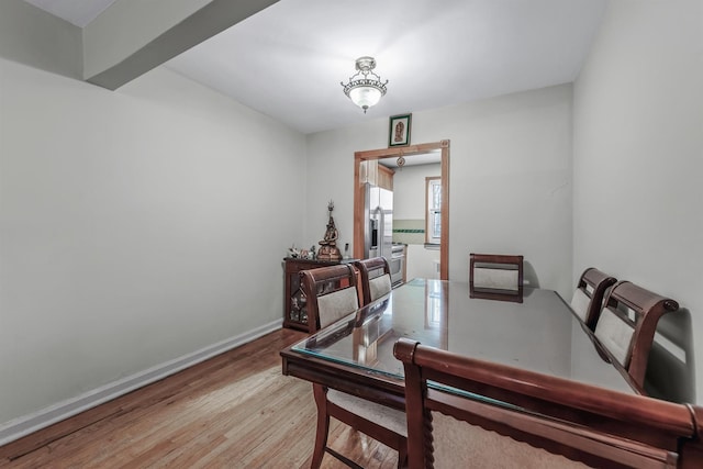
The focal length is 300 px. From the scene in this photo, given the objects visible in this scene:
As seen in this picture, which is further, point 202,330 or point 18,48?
point 202,330

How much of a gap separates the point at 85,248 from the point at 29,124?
0.79 m

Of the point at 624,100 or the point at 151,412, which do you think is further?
the point at 151,412

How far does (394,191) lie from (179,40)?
4.74m

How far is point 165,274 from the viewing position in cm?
248

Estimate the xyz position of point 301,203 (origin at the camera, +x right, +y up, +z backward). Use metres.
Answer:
(-0.67, 0.41, -4.02)

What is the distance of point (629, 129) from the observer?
1436mm

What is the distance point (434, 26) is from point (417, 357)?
2134 mm

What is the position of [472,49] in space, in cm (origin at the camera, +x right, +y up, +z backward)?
(89, 136, -219)

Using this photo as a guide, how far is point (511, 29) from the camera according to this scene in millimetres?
1965

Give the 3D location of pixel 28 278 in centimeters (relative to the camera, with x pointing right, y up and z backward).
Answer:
(-192, -26, -177)

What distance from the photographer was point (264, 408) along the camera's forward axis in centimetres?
201

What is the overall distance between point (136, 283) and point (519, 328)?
2.61 metres

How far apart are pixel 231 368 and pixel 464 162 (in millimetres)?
2974

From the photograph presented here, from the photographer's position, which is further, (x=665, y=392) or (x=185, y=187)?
(x=185, y=187)

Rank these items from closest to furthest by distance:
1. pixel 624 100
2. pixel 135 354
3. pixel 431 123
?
pixel 624 100
pixel 135 354
pixel 431 123

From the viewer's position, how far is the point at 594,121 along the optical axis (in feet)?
6.61

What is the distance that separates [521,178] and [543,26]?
1.28 metres

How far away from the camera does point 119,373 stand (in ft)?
7.14

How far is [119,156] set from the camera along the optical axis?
217cm

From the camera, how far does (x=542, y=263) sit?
2768 mm

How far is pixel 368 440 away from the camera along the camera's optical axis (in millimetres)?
1699

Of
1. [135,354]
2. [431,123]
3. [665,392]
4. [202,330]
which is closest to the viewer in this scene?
[665,392]
